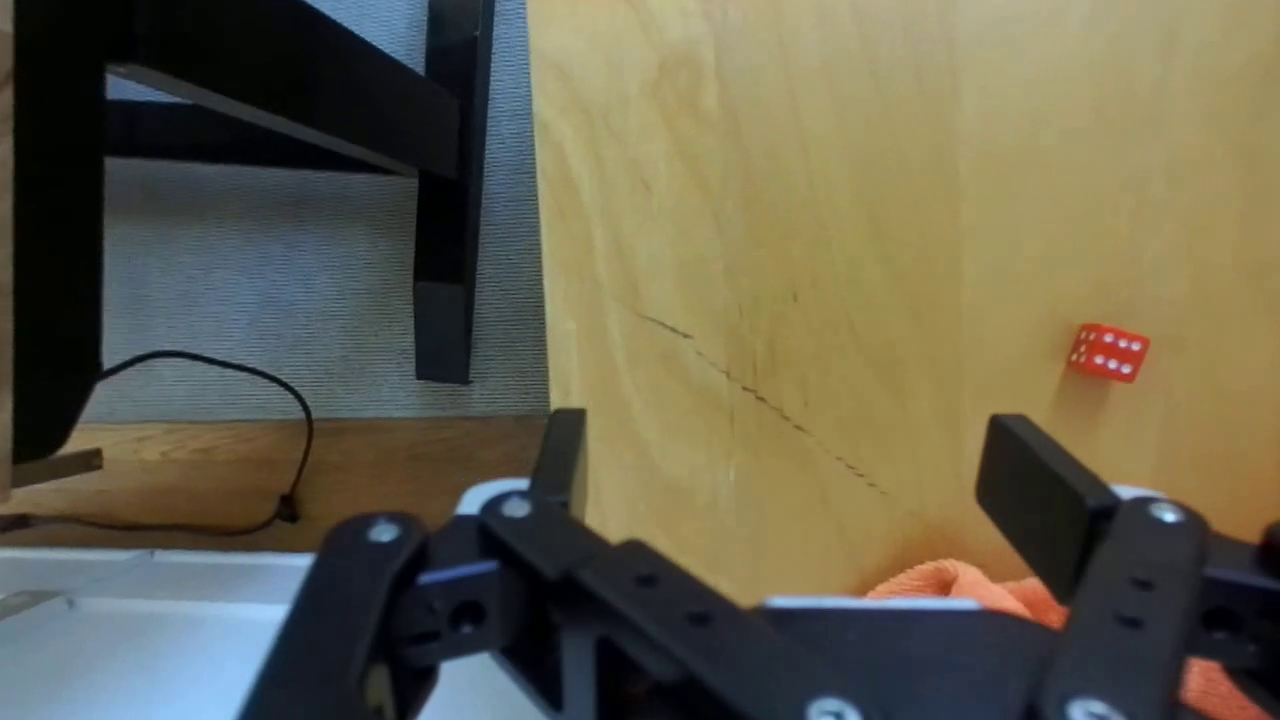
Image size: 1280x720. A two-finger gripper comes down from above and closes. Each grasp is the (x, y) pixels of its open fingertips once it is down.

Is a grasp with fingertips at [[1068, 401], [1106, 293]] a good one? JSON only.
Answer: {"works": true}

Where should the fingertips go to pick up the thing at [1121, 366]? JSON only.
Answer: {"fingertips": [[1042, 334], [1163, 371]]}

